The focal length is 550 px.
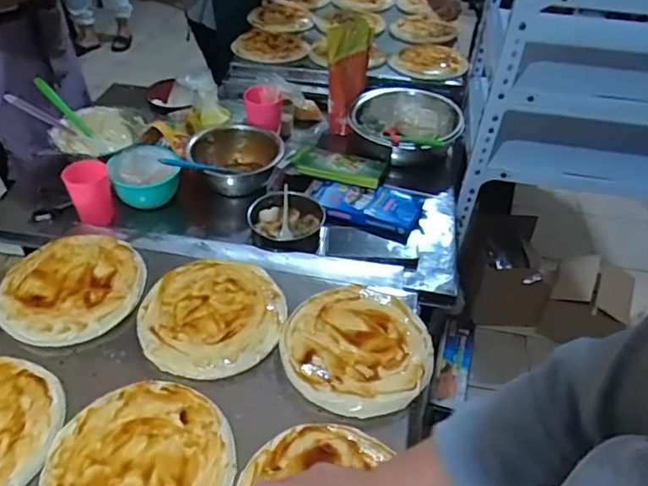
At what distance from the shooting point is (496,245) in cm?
178.2

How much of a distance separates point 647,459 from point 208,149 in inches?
41.25

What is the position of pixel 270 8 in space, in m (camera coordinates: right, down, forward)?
(-0.168, -0.736, 1.703)

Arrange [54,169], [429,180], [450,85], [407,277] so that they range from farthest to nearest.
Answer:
[450,85] → [429,180] → [54,169] → [407,277]

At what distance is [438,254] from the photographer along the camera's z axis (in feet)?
3.302

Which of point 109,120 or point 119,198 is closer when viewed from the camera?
point 119,198

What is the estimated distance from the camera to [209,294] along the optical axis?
0.793 m

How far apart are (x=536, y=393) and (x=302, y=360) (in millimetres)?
349

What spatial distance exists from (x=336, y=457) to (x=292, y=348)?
0.519ft

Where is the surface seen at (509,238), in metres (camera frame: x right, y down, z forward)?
(0.605, -0.015, 1.779)

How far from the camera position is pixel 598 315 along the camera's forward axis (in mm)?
1625

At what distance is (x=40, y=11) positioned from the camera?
50.41 inches

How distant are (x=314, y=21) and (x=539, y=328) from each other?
1205 millimetres

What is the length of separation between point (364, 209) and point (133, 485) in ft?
2.052

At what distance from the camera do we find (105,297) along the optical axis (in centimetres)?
76.9

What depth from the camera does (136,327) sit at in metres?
0.754

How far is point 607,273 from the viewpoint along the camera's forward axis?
1.701 m

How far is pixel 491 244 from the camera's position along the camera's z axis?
5.841ft

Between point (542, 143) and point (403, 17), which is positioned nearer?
point (542, 143)

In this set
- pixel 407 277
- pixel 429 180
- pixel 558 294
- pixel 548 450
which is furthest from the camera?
pixel 558 294

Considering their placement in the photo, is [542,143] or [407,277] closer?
[407,277]

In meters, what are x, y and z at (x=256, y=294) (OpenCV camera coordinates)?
(-0.098, 0.076, 0.797)

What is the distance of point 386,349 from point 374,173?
1.606 ft
